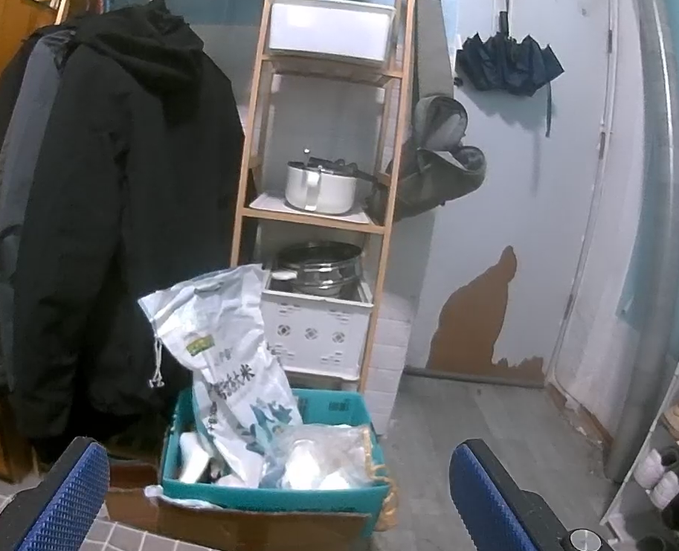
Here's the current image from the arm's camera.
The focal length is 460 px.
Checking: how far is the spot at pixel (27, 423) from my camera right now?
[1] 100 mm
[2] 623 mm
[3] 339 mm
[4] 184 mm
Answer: [2]
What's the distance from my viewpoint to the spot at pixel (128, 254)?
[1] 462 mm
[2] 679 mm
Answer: [2]
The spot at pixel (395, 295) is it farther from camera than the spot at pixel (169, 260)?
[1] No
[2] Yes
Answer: [2]
